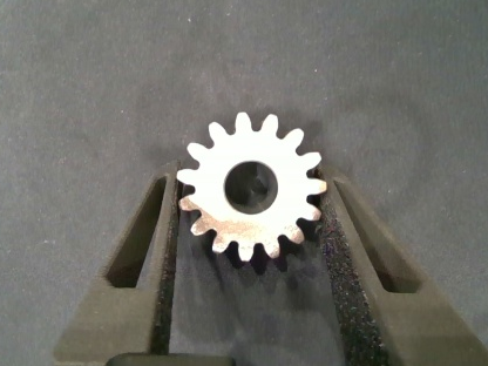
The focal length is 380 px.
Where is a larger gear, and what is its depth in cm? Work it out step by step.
Position in the image: (246, 226)
Opposite edges: (242, 112), (258, 243)
Size in pixels = √((258 − 242)² + (243 − 112)²) = 132 px
Real size ≈ 3.9 cm
Depth = focal length × real size ÷ size in pixels = 380 × 3.9 ÷ 132 = 11.2 cm
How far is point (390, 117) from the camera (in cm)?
12.9
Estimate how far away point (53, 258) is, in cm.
13.5
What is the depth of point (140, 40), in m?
0.128
